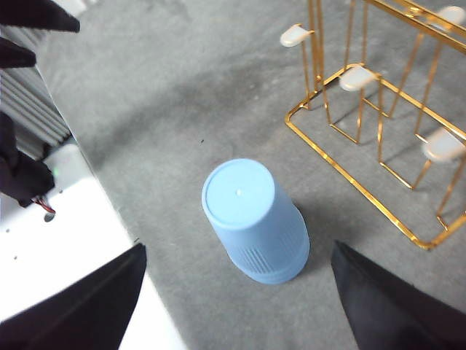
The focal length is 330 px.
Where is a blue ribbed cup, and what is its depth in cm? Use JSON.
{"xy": [258, 224], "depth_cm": 23.4}
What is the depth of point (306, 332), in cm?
31.9
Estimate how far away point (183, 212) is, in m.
0.418
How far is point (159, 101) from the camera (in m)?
0.523
